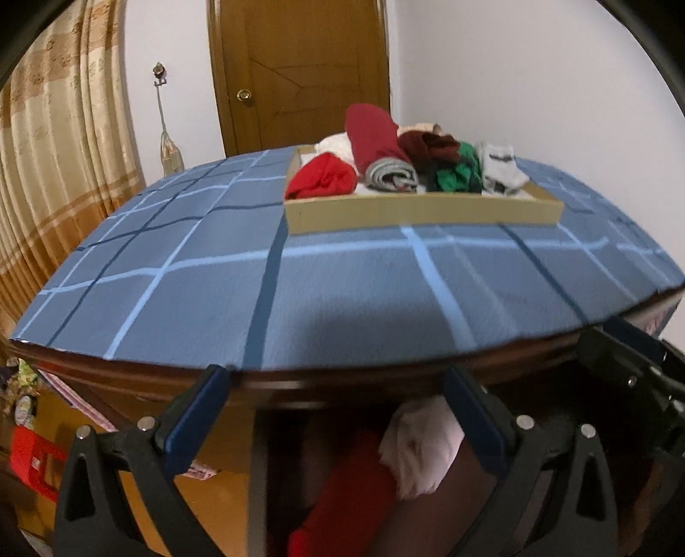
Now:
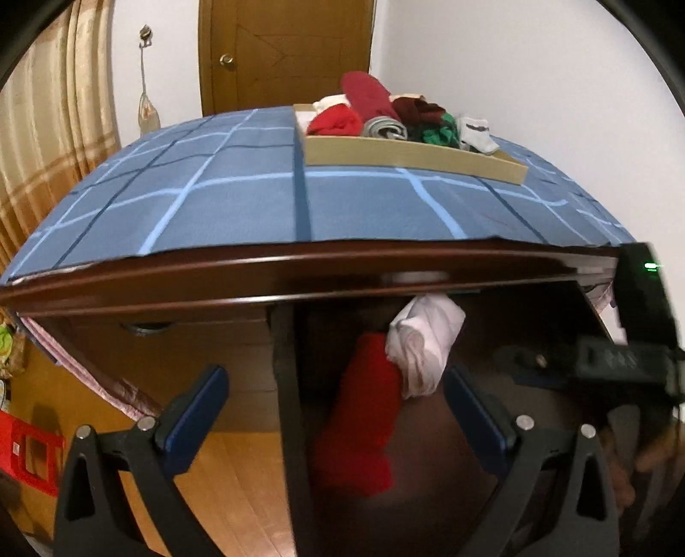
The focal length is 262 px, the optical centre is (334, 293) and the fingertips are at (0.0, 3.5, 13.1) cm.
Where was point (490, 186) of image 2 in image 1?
[519, 237]
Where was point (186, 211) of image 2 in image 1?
[153, 305]
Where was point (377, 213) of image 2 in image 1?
[354, 316]
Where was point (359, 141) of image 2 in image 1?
[348, 201]
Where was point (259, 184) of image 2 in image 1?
[229, 269]
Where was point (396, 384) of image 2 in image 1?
[387, 487]
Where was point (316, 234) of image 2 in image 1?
[267, 358]
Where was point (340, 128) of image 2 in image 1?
[324, 187]
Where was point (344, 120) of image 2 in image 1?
[329, 175]
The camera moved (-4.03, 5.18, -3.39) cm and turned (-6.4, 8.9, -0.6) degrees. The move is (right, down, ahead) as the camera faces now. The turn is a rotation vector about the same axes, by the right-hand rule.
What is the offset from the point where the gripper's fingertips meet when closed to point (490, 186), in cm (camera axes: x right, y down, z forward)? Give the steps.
Match in image 1: (519, 237)
Lens distortion: too large to triangulate
Depth by eye ≈ 24.8 cm
Right of the camera ≈ 18.1 cm
Down from the camera ≈ -12.5 cm
From the fingertips = (right, down, depth) - fingertips = (18.1, -12.5, 24.8) - (0.0, 3.5, 13.1) = (18.1, -16.0, 11.7) cm
If I closed now, would that point be between the fingertips? no
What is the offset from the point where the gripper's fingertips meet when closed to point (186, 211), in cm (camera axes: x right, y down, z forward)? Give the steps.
Match in image 1: (153, 305)
Lens distortion: too large to triangulate
Depth by eye ≈ 16.5 cm
Right of the camera ≈ -11.0 cm
Down from the camera ≈ -6.0 cm
From the fingertips = (right, down, depth) - fingertips = (-11.0, -6.0, 16.5) - (0.0, 3.5, 13.1) = (-11.0, -9.5, 3.4) cm
If I closed now, would that point be between the fingertips? no
